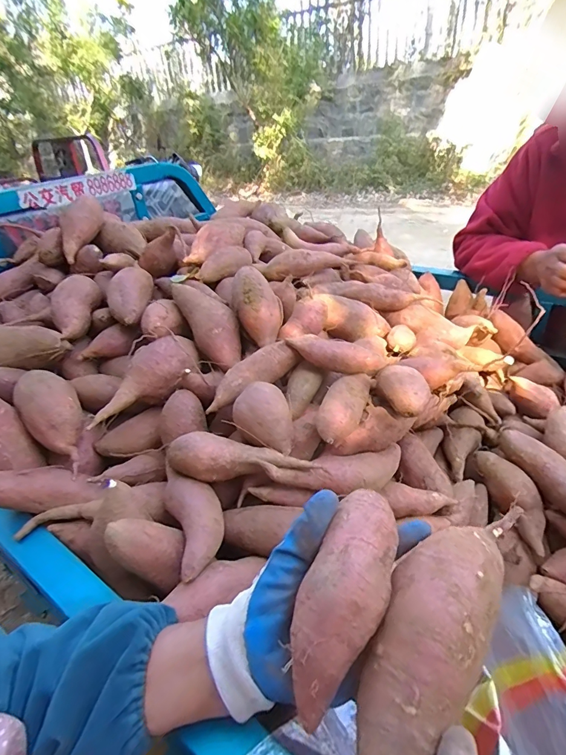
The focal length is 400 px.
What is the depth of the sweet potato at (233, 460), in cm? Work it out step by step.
Edges: (177, 438), (308, 472)
Actual size ≈ 14.8 cm
Size in the image = √((308 − 177)² + (472 − 438)²) = 135 px
Depth = focal length × actual size ÷ size in the image = 400 × 14.8 ÷ 135 = 43.9 cm
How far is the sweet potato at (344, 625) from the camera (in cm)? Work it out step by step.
Edges: (392, 512), (296, 714)
Actual size ≈ 14.4 cm
Size in the image = √((392 − 296)² + (714 − 512)²) = 224 px
Depth = focal length × actual size ÷ size in the image = 400 × 14.4 ÷ 224 = 25.7 cm
